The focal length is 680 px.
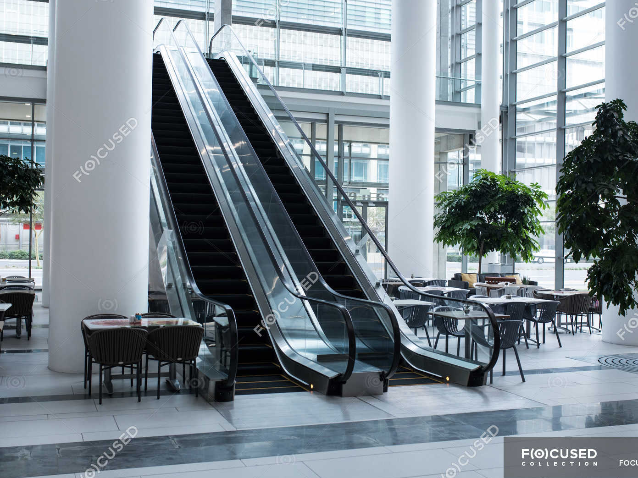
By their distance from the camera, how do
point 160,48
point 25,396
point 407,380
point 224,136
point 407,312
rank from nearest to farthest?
point 25,396
point 407,380
point 407,312
point 224,136
point 160,48

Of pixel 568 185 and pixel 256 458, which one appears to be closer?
pixel 256 458

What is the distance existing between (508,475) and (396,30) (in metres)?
11.7

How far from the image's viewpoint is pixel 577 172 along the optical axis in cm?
908

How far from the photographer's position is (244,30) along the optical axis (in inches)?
890

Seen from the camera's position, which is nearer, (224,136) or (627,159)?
(627,159)

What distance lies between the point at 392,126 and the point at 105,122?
7.96m

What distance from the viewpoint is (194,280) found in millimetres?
9158

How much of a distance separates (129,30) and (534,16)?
15.3 m

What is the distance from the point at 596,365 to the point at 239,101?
885cm

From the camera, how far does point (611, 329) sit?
11668 millimetres

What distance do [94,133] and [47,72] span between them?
10497mm

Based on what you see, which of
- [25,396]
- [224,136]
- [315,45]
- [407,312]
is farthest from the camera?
[315,45]

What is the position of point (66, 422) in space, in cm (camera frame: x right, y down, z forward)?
(-222, 162, 610)

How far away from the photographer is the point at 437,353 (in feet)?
28.6

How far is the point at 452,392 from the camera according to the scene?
7.72 m

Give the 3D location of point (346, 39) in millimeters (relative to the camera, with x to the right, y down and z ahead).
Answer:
(956, -6817, 23215)

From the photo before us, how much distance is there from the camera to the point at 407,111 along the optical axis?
14722 mm

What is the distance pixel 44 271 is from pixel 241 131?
5.88 meters

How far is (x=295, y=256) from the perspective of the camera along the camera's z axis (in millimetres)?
9778

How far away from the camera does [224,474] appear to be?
4.84 metres

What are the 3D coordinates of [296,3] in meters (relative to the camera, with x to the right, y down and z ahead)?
(-0.76, -7.93, 22.97)

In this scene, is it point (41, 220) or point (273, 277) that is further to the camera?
point (41, 220)
